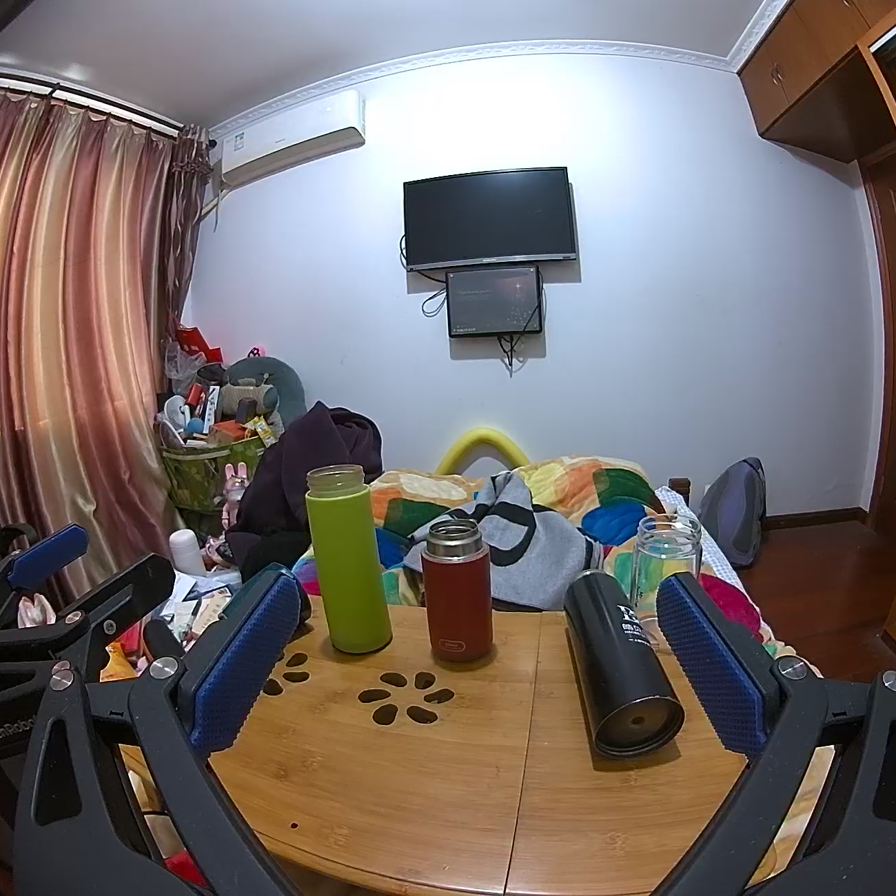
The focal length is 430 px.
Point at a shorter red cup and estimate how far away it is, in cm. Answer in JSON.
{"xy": [456, 591], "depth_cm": 35.2}
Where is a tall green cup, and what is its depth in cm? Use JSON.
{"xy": [346, 562], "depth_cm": 37.0}
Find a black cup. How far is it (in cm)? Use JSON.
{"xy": [621, 666], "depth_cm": 26.1}
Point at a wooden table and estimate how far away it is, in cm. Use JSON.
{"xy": [415, 779], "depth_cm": 22.8}
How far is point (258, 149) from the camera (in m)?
1.60
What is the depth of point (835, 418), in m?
1.63
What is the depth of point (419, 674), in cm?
35.3
